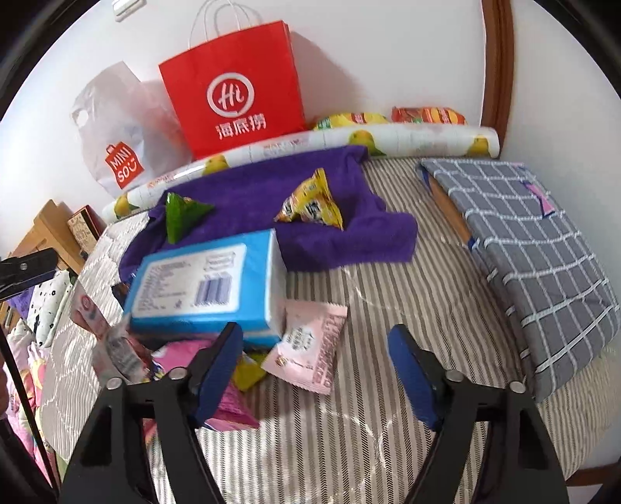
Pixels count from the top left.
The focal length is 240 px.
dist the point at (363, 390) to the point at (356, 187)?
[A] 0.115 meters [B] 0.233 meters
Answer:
B
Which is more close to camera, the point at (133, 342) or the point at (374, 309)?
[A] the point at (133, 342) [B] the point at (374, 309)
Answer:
A
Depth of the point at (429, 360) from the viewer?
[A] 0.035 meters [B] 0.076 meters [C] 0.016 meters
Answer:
B
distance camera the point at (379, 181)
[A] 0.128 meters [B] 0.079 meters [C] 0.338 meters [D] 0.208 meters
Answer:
C
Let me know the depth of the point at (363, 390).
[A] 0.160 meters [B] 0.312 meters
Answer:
A
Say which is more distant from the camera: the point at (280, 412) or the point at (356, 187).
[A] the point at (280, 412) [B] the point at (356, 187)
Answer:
B
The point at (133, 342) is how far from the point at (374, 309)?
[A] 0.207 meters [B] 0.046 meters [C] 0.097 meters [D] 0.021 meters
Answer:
A
